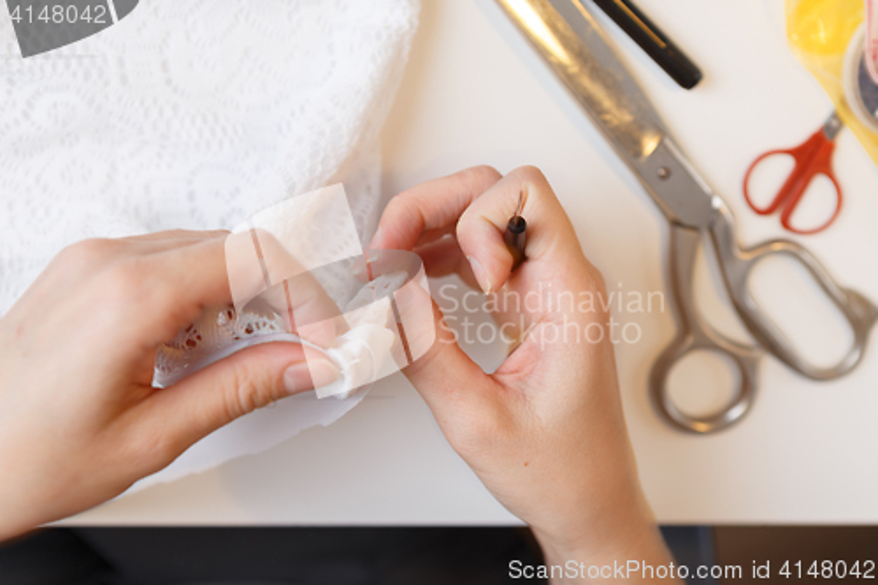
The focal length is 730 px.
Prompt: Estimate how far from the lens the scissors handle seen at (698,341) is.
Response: The camera depth at the scissors handle seen at (698,341) is 34.7 cm.

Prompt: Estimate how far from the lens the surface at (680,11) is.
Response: The camera depth at the surface at (680,11) is 35.0 cm.

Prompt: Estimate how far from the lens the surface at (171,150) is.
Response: The camera depth at the surface at (171,150) is 32.5 cm.

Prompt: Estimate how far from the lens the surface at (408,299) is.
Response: The camera depth at the surface at (408,299) is 29.5 cm.

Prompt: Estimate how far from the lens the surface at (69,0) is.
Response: The camera depth at the surface at (69,0) is 33.9 cm.

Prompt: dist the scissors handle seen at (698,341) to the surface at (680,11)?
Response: The distance separating the scissors handle seen at (698,341) and the surface at (680,11) is roughly 15.8 cm.

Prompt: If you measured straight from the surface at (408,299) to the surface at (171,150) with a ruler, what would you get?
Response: The straight-line distance between the surface at (408,299) and the surface at (171,150) is 12.9 cm.

